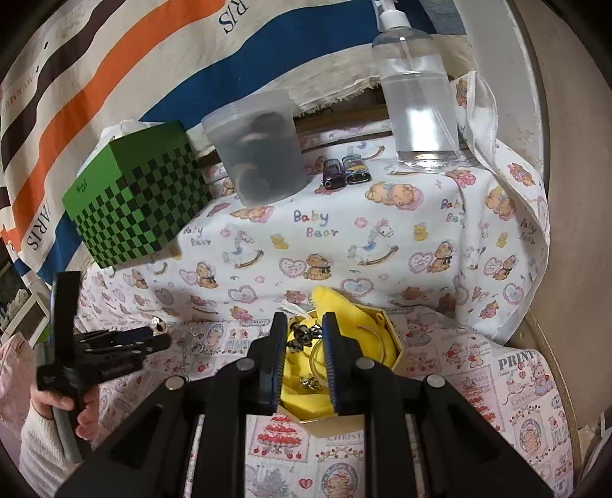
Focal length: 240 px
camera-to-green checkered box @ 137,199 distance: 187 millimetres.
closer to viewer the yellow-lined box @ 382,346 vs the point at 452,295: The yellow-lined box @ 382,346.
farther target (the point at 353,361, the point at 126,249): The point at 126,249.
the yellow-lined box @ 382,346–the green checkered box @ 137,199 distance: 270 millimetres.
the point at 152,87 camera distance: 201 millimetres.
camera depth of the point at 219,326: 301 millimetres.
